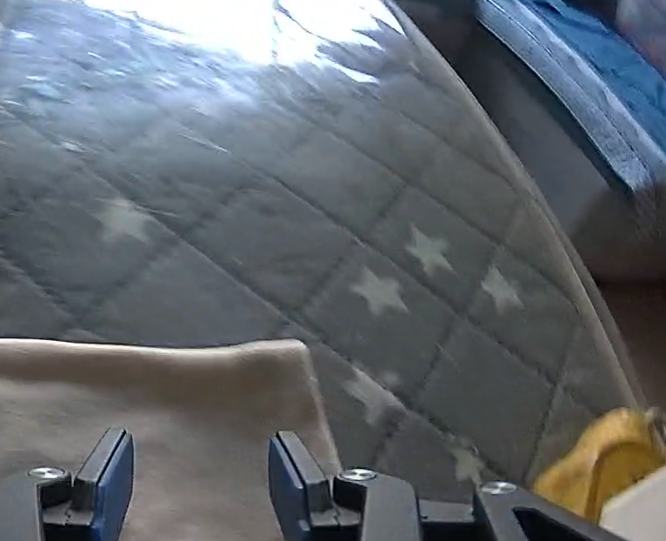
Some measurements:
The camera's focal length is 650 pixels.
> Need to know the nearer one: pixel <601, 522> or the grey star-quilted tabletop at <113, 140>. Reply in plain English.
Pixel <601, 522>.
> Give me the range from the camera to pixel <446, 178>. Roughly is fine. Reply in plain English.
Depth: 32 centimetres.
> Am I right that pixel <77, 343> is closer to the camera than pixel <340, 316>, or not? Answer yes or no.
yes
